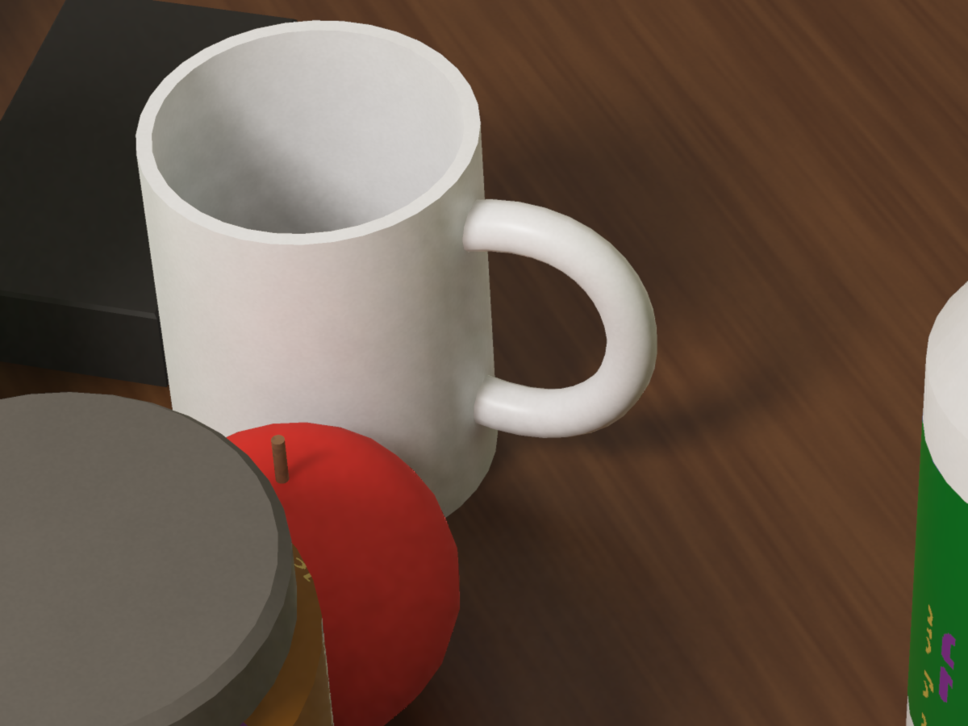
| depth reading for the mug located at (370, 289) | 0.70m |
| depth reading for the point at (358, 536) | 0.68m |
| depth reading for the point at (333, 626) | 0.68m |
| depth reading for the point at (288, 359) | 0.71m |
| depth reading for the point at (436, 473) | 0.75m |
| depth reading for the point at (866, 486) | 0.76m |
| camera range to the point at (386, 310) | 0.71m |
